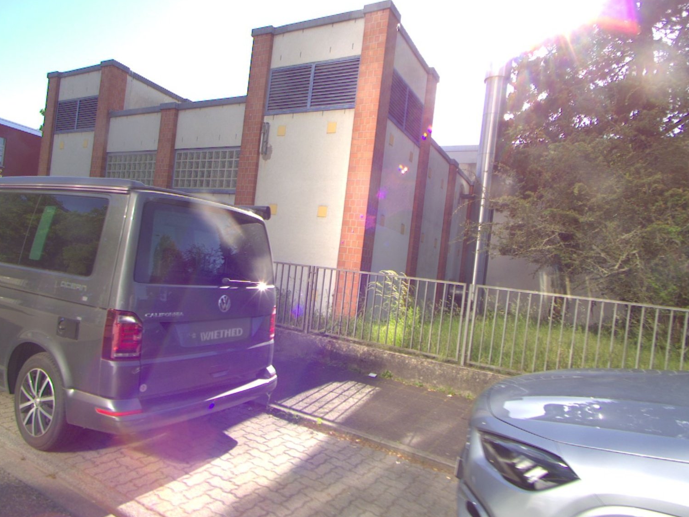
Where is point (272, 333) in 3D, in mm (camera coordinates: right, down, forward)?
(-671, 671, 4128)

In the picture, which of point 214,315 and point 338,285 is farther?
point 338,285

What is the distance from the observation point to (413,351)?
6.36 meters

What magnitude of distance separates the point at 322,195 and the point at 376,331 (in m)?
3.25

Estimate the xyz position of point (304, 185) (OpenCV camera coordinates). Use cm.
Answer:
(-84, -143, 928)

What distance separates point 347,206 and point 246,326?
5171 mm

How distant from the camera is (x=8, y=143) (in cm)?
3104

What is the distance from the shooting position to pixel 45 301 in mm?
3077

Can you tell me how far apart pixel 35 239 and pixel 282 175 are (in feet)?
21.2

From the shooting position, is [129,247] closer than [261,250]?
Yes

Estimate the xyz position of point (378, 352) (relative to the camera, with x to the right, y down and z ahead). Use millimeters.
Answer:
(496, 1311, 6502)

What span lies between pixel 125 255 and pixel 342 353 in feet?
14.3

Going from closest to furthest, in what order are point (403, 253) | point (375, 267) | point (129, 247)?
point (129, 247), point (375, 267), point (403, 253)

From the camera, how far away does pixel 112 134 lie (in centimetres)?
1232

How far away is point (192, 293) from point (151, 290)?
1.02 feet

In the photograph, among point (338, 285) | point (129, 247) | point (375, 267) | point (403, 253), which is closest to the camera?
point (129, 247)

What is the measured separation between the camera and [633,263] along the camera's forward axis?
786cm

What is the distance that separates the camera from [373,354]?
6.56 m

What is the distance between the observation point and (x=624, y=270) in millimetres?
8123

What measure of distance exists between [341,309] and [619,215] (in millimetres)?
5725

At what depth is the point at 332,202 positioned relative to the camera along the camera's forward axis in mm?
8912

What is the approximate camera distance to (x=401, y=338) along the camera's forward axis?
264 inches

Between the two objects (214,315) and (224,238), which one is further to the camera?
(224,238)
